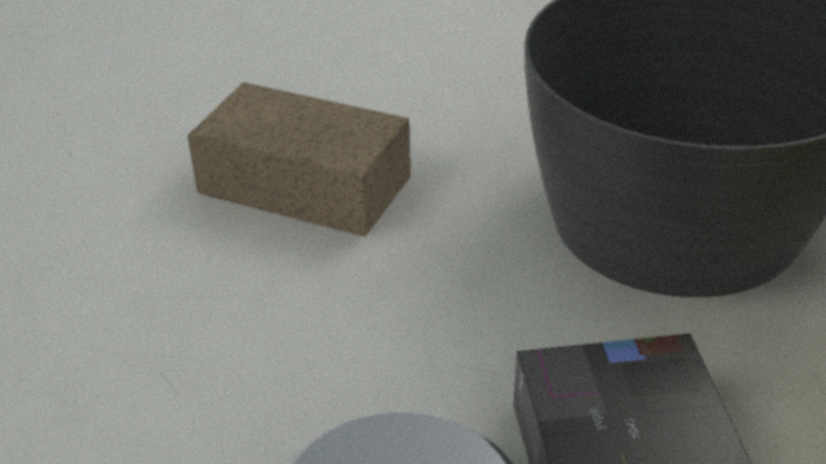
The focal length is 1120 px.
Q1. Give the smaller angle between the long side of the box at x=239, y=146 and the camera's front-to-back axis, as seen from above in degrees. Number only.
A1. 66

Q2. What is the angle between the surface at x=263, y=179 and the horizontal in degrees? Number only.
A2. 90

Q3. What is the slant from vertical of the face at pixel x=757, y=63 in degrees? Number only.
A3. 12

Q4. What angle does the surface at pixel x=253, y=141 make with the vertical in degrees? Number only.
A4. 88

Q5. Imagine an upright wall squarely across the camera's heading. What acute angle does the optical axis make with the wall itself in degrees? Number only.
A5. 52

